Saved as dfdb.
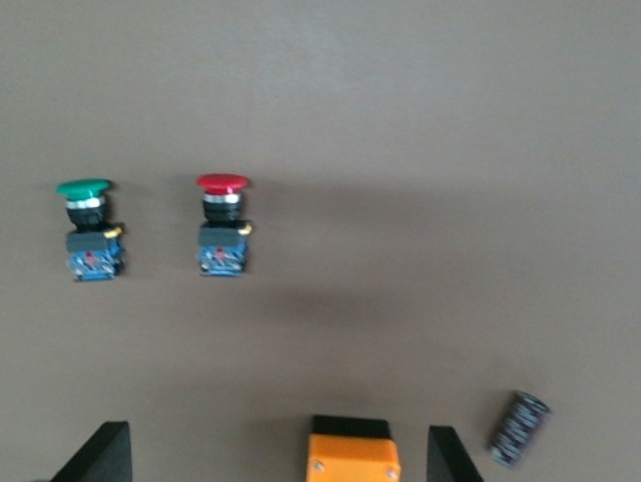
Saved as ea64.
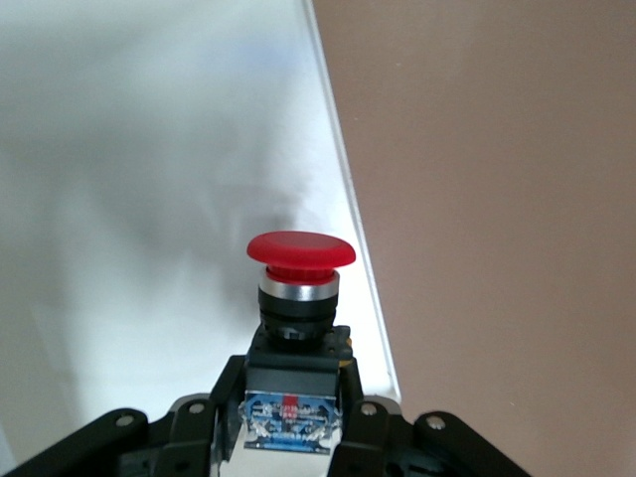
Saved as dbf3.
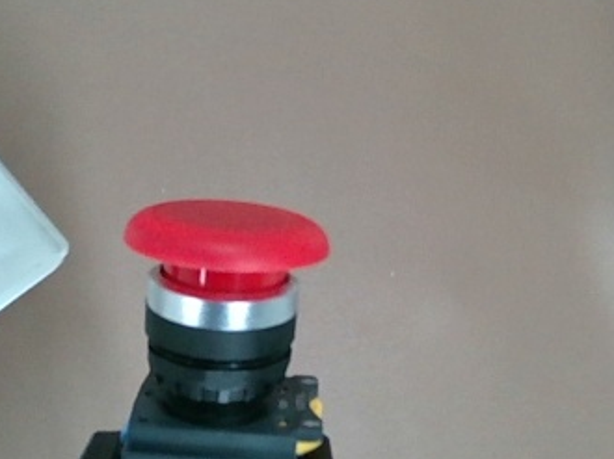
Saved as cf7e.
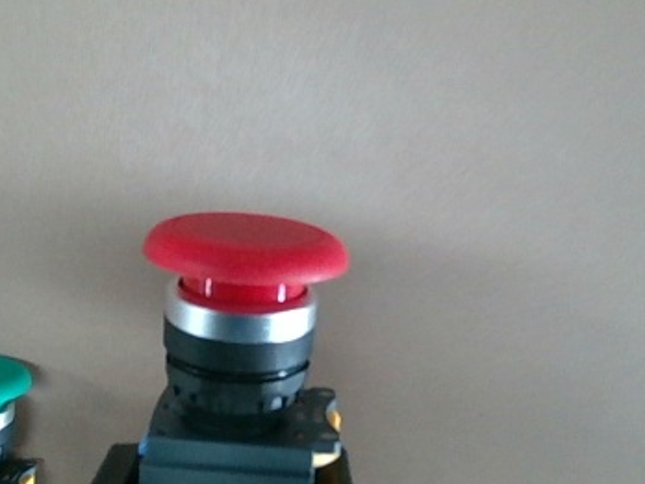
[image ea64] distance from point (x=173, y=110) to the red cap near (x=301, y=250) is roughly 13.8 cm
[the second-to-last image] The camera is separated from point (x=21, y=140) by 44.2 cm.
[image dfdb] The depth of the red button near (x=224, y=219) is 39.2 cm.
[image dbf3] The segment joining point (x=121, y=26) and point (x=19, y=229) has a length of 18.5 cm.
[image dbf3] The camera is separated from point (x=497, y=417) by 51.1 cm.
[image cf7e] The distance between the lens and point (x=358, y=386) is 26.4 cm.
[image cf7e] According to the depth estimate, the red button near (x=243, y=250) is 13.6 cm from the camera.
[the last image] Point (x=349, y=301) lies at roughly 26.1 cm from the camera.
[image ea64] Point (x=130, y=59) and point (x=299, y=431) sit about 20.9 cm from each other.
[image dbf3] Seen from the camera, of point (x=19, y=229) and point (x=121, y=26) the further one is point (x=121, y=26).
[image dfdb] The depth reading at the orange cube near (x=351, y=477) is 40.4 cm.
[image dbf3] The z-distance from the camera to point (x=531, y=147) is 52.2 cm.
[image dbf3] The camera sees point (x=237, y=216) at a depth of 15.0 cm.
